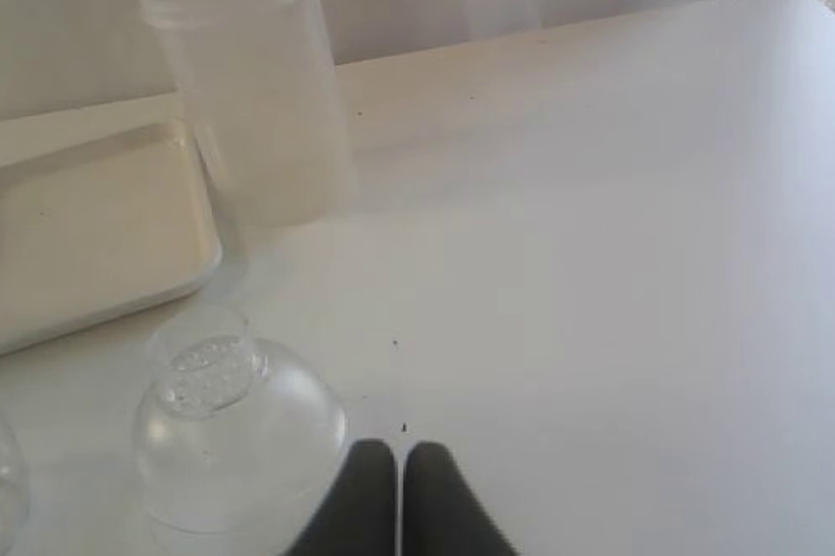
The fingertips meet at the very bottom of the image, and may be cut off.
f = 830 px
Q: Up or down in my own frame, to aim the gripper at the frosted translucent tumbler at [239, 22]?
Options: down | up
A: up
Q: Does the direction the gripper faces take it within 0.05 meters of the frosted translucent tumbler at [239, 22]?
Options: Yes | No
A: No
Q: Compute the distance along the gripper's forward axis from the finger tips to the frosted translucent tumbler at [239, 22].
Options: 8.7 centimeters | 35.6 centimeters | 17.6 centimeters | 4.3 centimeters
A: 35.6 centimeters
